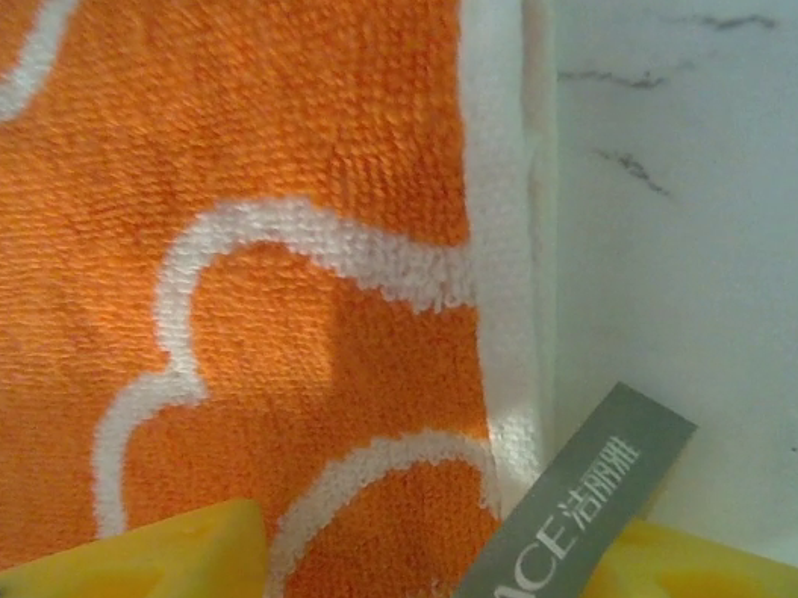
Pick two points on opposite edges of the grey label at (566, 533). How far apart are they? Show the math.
Physical size ≈ 1.2 cm
Endpoints: (519, 502), (600, 556)
Size in pixels = √((600 - 519)² + (556 - 502)²) = 97 px
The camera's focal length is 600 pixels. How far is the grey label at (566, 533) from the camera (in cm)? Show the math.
Depth = focal length · physical size / size in pixels = 600 · 1.2 / 97 = 7.4 cm
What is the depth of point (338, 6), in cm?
6.9
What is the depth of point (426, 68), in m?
0.067
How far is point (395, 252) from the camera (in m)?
0.074
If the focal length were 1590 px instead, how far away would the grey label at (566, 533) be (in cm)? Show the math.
Depth = focal length · physical size / size in pixels = 1590 · 1.2 / 97 = 19.7 cm
